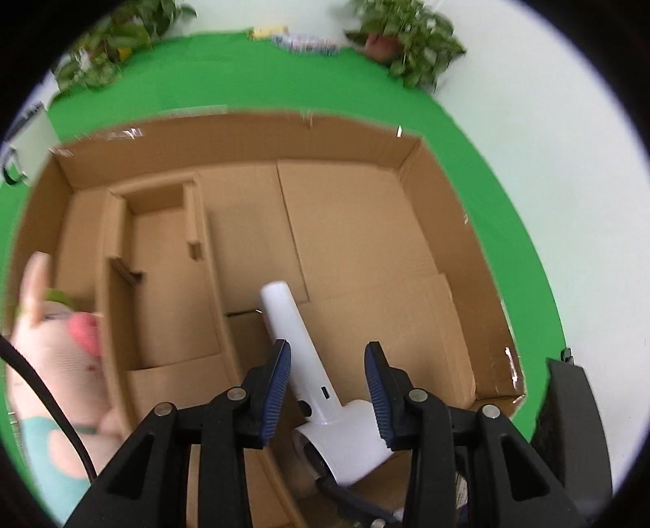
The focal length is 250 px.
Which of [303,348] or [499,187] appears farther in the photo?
[499,187]

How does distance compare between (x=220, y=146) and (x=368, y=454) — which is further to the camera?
(x=220, y=146)

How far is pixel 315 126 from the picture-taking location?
8.98 inches

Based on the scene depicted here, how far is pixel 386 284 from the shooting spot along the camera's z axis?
249mm

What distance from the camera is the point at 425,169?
10.82 inches

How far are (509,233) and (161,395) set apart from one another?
2.008 feet

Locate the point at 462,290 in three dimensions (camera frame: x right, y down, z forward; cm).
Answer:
(15.5, 1.2, 25.6)

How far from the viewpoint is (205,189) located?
22.3cm

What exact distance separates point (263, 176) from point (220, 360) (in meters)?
0.197

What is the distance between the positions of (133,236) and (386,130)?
28.2 centimetres

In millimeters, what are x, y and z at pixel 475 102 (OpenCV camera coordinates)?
(453, -544, 513)

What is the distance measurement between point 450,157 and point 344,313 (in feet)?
1.507

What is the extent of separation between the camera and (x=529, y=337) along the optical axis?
0.332 m

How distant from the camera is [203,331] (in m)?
0.149

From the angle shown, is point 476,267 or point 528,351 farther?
point 528,351

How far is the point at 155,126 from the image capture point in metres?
0.156

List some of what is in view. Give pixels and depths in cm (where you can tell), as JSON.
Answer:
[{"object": "cardboard divider", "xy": [163, 276], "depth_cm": 15.1}, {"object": "green cloth", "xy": [284, 89], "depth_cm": 35.5}, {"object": "pink plush pig", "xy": [49, 349]}]

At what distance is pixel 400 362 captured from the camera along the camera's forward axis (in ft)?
0.732
